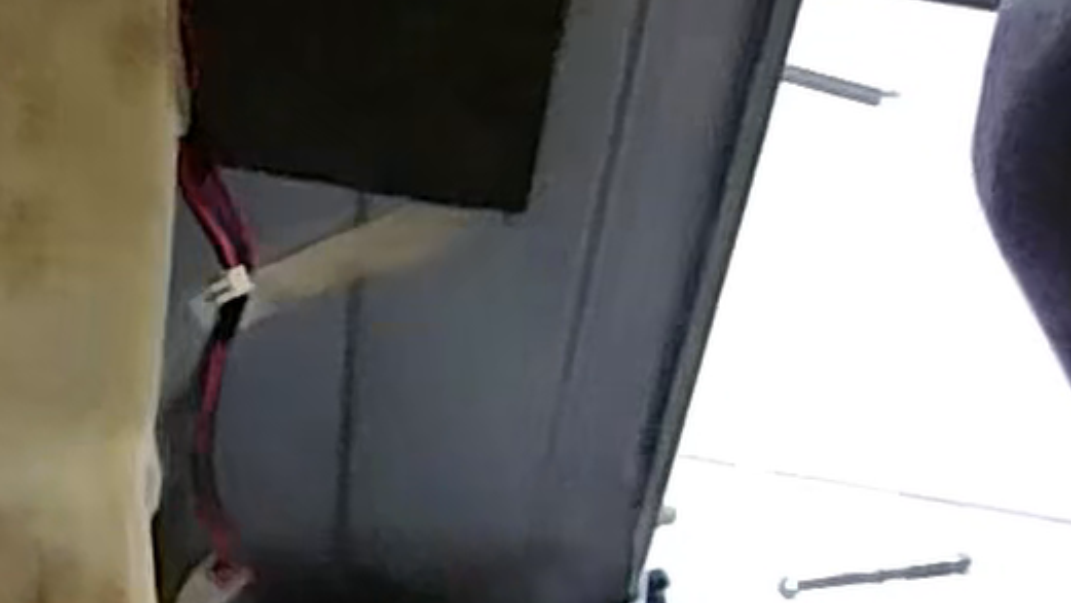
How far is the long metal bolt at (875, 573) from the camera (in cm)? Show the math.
Edge pixels: (777, 589), (971, 565)
Actual span ≈ 9.8 cm
Apparent span = √((971 - 777)² + (589 - 565)²) = 195 px
Focal length ≈ 1450 px
Distance = focal length × actual span / apparent span = 1450 × 9.8 / 195 = 72.9 cm
